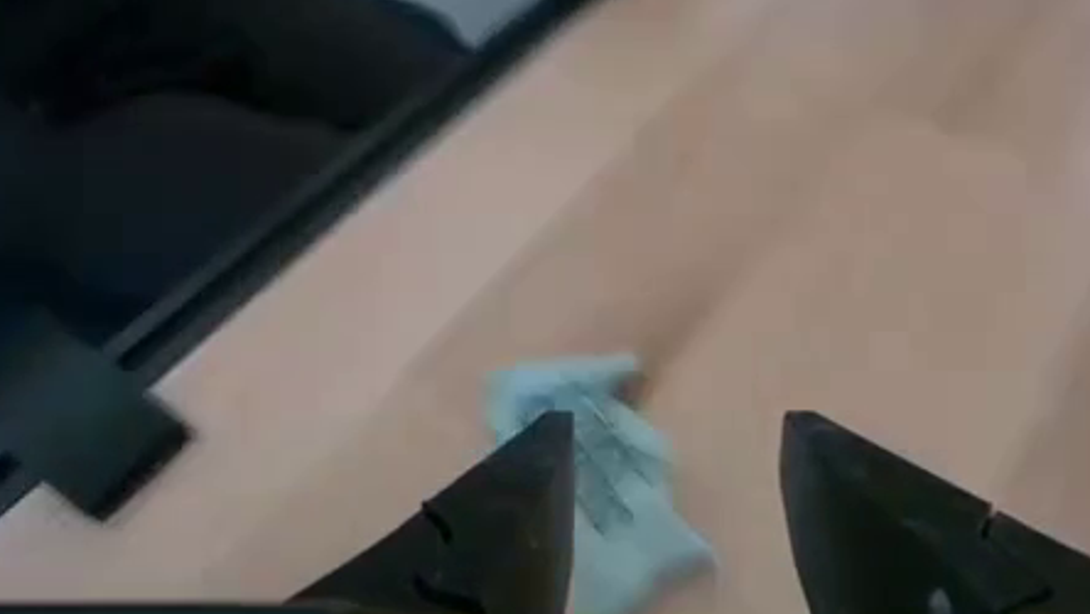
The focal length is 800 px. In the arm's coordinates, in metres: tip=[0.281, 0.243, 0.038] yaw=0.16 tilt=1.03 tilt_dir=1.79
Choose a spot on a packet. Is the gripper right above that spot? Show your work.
Packet: at (600, 482)
Spot straight below the gripper: (681, 560)
Error right in the image ≈ -0.015 m
Error up in the image ≈ 0.015 m
Image right, in the arm's axes = (cos(yaw), sin(yaw)) = (cos(0.16), sin(0.16)) = (0.987, 0.159)
Image up, in the arm's axes = (-sin(yaw), cos(yaw)) = (-0.159, 0.987)
Move = error right · image right + error up · image up = -0.015 · (0.987, 0.159) + 0.015 · (-0.159, 0.987) = (-0.017, 0.012) m
Target = tip + move = (0.281, 0.243) + (-0.017, 0.012) = (0.264, 0.255) m
Length of the move = √((-0.017)² + 0.012²) = 0.021 m
Lined up (within 0.02 m)? 0.021 ≥ 0.02, so no
